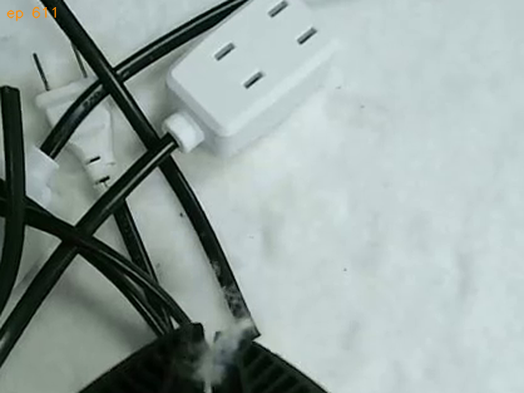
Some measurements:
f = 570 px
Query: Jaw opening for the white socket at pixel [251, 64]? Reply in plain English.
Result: The white socket at pixel [251, 64]: about 4.6 cm.
